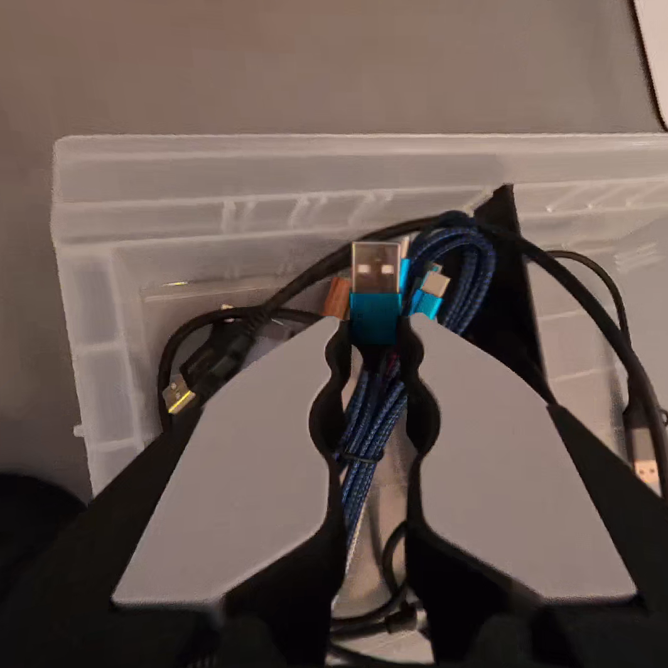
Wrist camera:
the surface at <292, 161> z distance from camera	5.6 inches
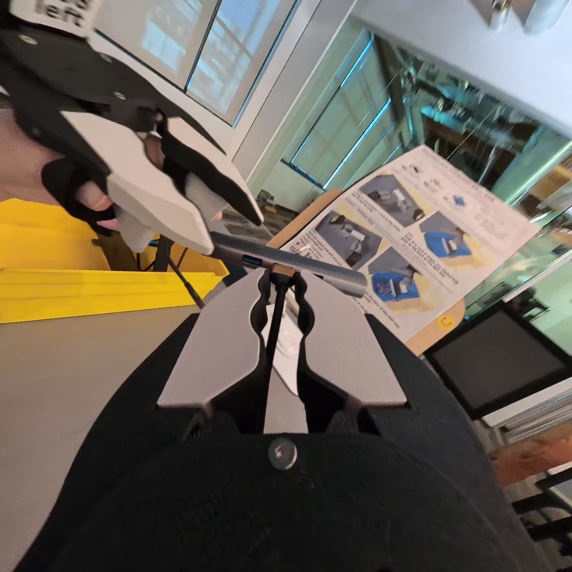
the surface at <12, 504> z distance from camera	7.8 inches
